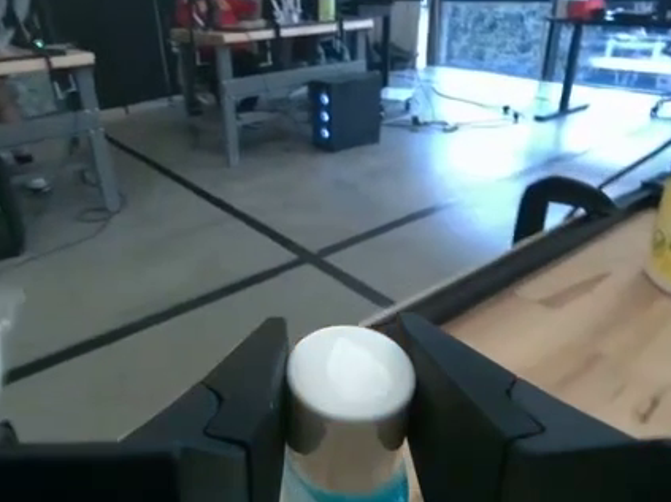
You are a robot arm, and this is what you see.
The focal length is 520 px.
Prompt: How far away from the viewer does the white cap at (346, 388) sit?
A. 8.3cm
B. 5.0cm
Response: A

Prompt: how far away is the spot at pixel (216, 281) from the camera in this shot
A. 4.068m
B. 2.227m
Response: B

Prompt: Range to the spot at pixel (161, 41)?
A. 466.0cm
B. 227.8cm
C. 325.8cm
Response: A

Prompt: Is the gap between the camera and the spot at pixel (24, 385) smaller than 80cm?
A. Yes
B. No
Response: B

